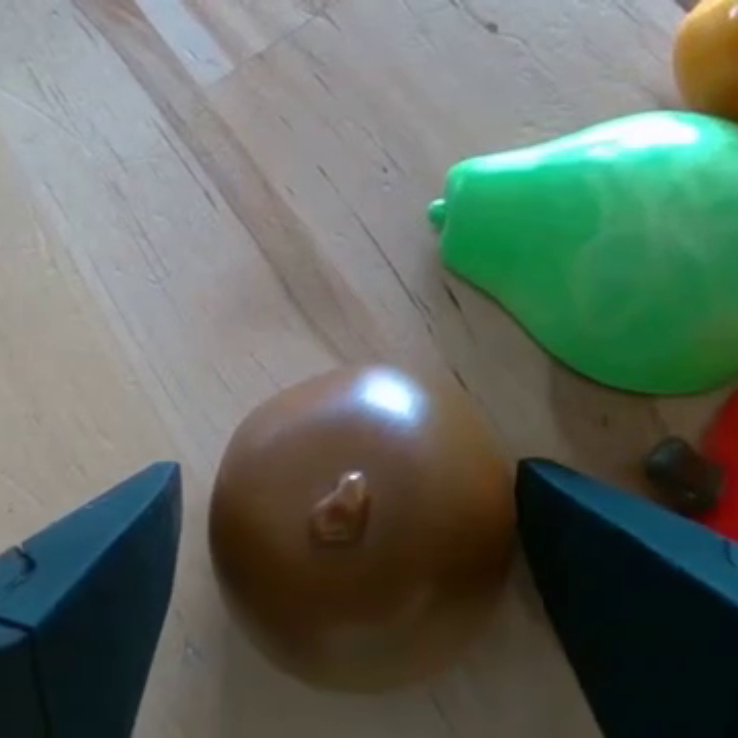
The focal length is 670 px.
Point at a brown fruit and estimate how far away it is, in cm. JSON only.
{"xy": [361, 519], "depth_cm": 8.7}
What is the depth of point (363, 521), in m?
0.087
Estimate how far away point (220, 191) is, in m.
0.139
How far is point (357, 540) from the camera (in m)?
0.087
